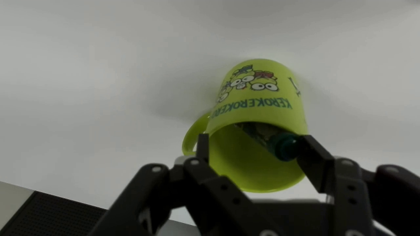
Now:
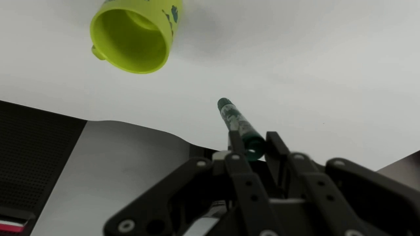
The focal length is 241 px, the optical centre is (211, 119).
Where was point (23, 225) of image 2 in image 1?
out of view
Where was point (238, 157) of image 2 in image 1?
on the gripper
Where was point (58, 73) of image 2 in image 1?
[110, 173]
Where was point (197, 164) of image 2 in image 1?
on the gripper
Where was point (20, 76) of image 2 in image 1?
[74, 175]
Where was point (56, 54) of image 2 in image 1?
[109, 156]
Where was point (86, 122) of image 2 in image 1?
hidden
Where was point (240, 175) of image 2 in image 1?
on the gripper
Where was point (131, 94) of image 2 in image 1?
hidden
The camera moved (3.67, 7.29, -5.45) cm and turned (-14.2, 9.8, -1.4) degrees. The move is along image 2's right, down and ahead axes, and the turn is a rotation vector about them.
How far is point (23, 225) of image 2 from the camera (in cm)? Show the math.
Same point in image 1: out of view, so can't triangulate
Depth by eye: about 65.3 cm
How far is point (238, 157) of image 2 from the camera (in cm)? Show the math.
Same point in image 1: it moves with the camera, so can't triangulate
Depth by eye: about 12.7 cm
